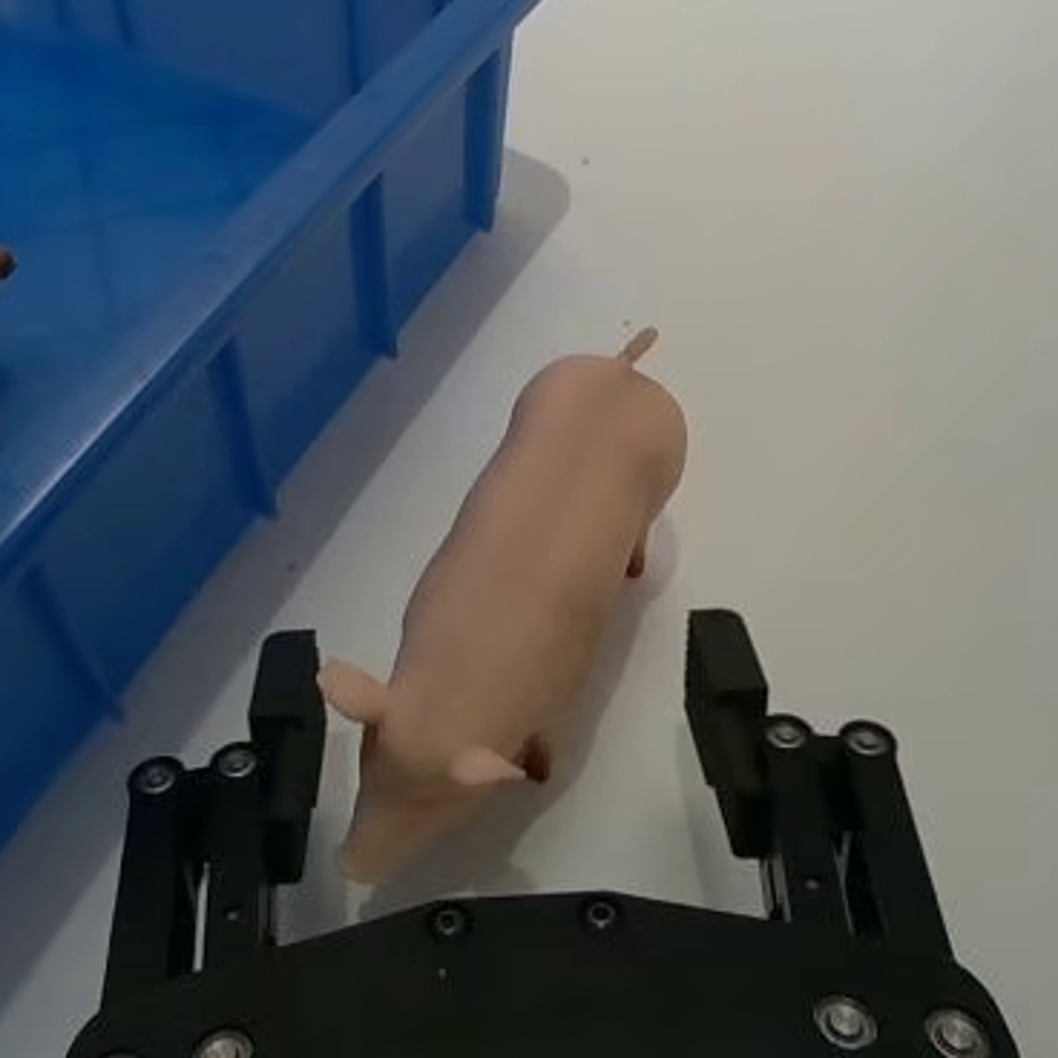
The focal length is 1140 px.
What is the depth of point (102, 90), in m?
0.296
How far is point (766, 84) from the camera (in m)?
0.315
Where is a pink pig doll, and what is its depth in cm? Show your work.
Location: (553, 530)
Endpoints: (343, 849), (671, 394)
Span in the image = √((671 − 343)² + (849 − 394)²) = 561 px
Actual span ≈ 8.2 cm
Depth = focal length × actual span ÷ span in the image = 1140 × 8.2 ÷ 561 = 16.7 cm
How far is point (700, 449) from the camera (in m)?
0.232
